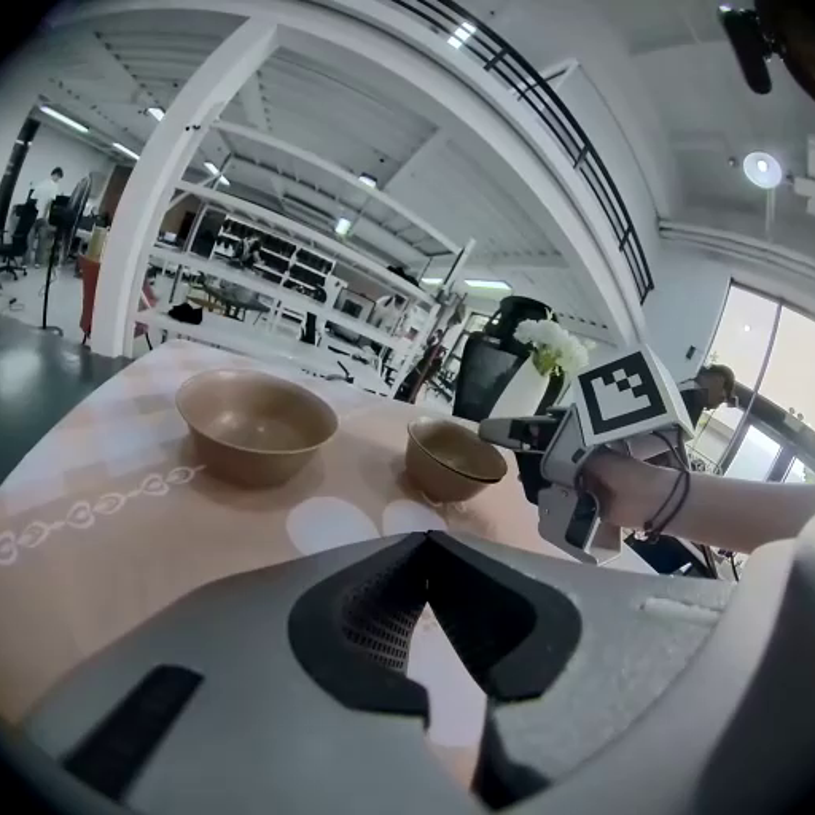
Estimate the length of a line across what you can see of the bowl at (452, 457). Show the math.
Actual size ≈ 10.3 cm
Edge pixels: (411, 422), (480, 491)
Size in pixels = √((480 − 411)² + (491 − 422)²) = 98 px
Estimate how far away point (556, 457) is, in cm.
16.2
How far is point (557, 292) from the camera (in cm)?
321.7
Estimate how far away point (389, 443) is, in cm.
30.4
